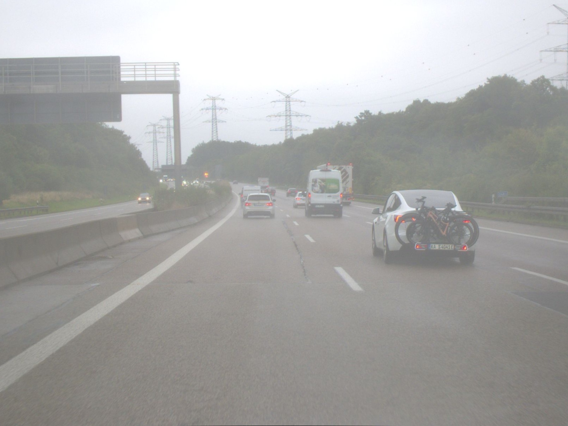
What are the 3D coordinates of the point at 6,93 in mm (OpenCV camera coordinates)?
(-14647, -6258, 64072)

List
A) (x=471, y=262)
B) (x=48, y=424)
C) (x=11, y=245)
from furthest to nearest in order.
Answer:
(x=471, y=262), (x=11, y=245), (x=48, y=424)

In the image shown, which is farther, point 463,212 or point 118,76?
point 118,76

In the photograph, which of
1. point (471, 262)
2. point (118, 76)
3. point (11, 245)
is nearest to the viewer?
point (11, 245)

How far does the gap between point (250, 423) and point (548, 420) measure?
2048 millimetres

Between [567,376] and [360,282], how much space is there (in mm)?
10926

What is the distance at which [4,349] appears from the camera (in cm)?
1197

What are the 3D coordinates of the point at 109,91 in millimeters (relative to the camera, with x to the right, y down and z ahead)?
(-9193, -6357, 64159)

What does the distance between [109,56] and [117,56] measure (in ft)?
1.39

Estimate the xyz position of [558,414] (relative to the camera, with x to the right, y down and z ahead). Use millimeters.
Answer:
(1896, 1387, 8424)

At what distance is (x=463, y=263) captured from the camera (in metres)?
23.3

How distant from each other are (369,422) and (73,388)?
267cm

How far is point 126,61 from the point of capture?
216 feet

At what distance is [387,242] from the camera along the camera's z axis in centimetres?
2376

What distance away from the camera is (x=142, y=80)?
210ft

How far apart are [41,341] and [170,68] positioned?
52.2 metres

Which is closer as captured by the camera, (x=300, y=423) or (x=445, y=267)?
(x=300, y=423)

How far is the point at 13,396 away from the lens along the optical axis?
931 centimetres

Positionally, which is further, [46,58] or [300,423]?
[46,58]

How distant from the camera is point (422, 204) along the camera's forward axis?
24.1 meters

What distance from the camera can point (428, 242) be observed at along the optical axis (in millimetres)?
24014

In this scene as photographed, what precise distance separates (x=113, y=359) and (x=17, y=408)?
2.70 m

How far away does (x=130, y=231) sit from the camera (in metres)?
37.2
